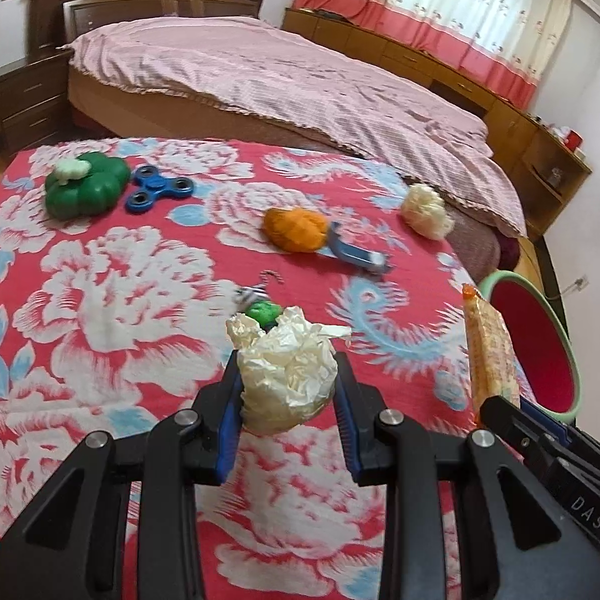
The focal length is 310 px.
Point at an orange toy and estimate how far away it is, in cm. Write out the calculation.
Pixel: (295, 230)
Endpoints: (295, 208), (295, 252)
Apparent size = 252 - 208 = 44 px
Real size ≈ 3.9 cm
Depth = focal length × real size / apparent size = 310 × 3.9 / 44 = 27.5 cm
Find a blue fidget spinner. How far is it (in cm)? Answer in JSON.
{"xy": [153, 188], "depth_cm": 26.4}
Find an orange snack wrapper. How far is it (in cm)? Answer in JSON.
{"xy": [492, 370], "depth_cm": 15.1}
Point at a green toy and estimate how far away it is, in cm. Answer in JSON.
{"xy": [76, 190], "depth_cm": 21.5}
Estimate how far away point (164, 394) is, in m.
0.165
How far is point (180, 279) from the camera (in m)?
0.220
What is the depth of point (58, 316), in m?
0.170
